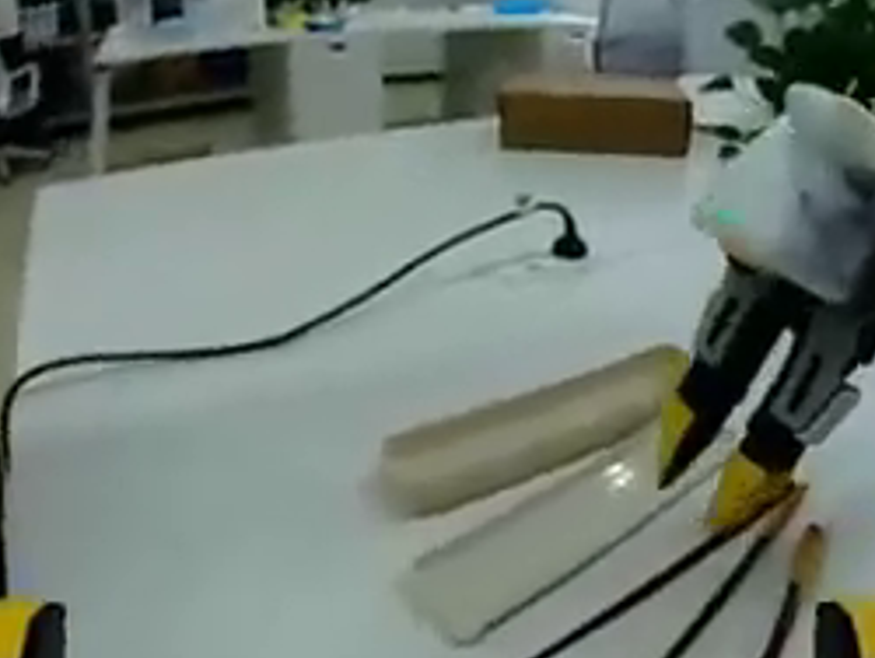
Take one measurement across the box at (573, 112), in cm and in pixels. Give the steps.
Actual size ≈ 30.4 cm
Opposite edges: (498, 109), (690, 118)
Apparent size = √((690 - 498)² + (118 - 109)²) = 192 px
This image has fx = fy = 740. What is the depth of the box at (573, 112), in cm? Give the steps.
Distance from the camera = focal length × actual size / apparent size = 740 × 30.4 / 192 = 117.2 cm
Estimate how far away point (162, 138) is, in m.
4.208
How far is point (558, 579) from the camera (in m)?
0.364
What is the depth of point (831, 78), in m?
1.035
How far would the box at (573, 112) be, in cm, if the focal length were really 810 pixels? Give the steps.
Distance from the camera = focal length × actual size / apparent size = 810 × 30.4 / 192 = 128.2 cm
